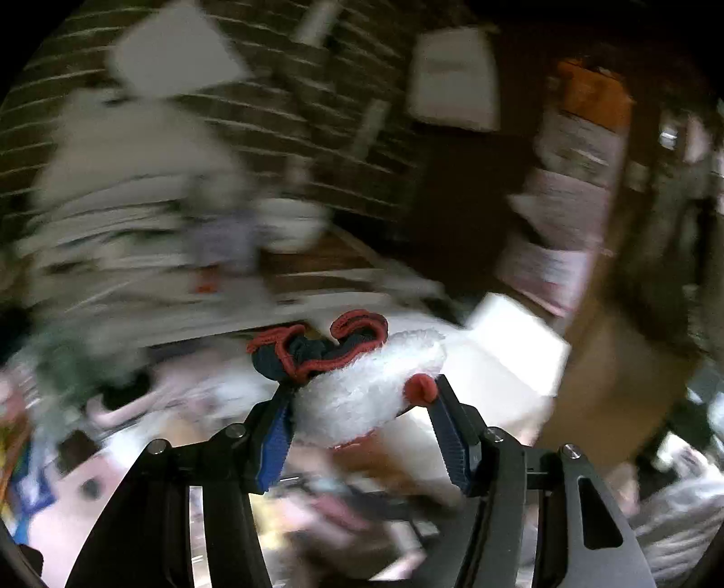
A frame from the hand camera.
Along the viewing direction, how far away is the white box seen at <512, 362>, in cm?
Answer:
31.0 centimetres
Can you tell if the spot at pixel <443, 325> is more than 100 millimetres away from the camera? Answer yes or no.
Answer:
yes
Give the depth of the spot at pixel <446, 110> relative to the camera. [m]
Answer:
0.531 metres
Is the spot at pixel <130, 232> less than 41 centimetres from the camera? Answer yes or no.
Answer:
yes
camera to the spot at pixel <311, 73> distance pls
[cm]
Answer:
45.7 centimetres
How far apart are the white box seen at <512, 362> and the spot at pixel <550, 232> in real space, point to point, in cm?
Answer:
30.8 centimetres
